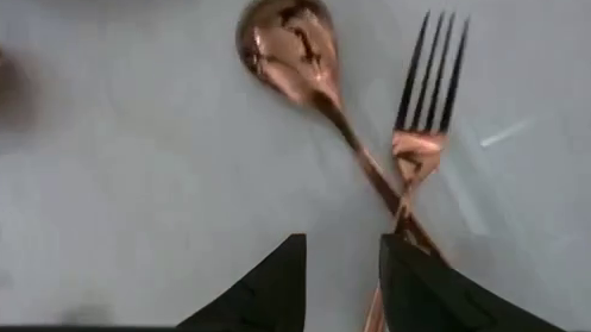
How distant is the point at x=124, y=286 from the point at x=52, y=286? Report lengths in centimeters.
Approximately 4 centimeters.
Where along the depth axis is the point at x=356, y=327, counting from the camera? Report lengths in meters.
Its depth is about 0.16 meters.
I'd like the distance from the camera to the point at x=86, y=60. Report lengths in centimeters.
20 centimeters or so.
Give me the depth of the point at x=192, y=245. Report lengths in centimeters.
Maybe 17 centimeters.
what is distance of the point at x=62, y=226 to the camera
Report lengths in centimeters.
It's about 19 centimeters away.
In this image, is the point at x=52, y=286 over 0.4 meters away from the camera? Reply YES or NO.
NO.
